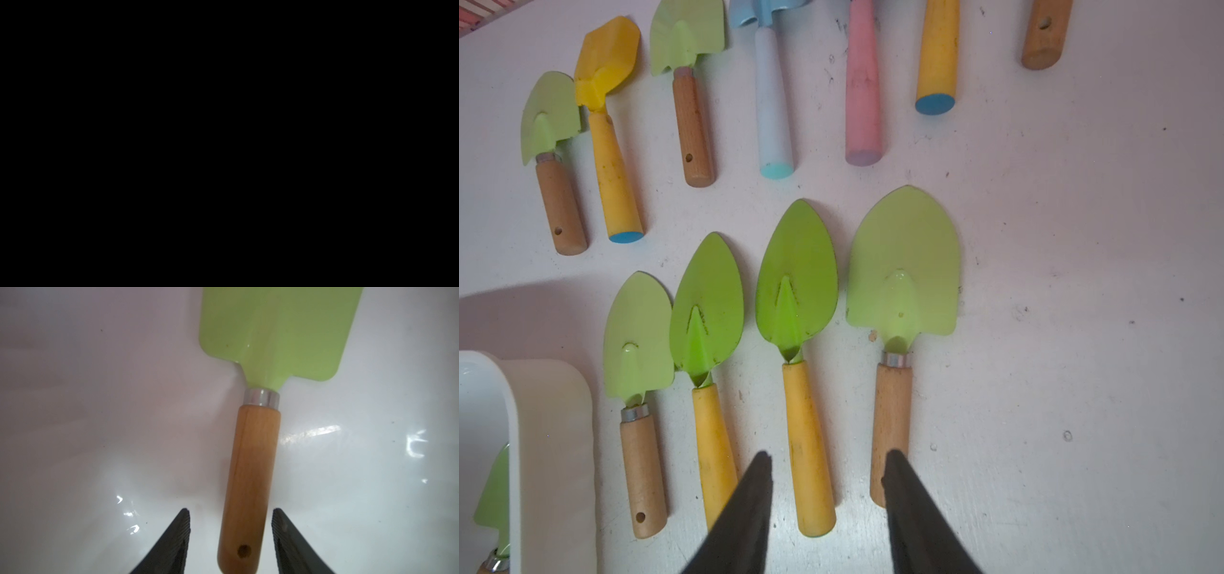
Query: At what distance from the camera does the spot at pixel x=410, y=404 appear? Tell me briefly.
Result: About 83 mm from the camera.
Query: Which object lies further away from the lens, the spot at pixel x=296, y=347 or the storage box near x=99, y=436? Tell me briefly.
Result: The storage box near x=99, y=436 is more distant.
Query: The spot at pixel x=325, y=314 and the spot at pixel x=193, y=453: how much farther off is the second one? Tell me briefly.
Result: 34 mm more distance.
